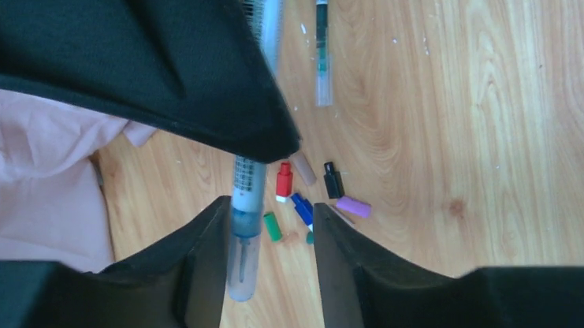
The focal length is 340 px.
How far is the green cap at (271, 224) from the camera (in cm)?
37.4
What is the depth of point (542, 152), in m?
0.237
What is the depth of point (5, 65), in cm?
7.5
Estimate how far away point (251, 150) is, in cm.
10.0
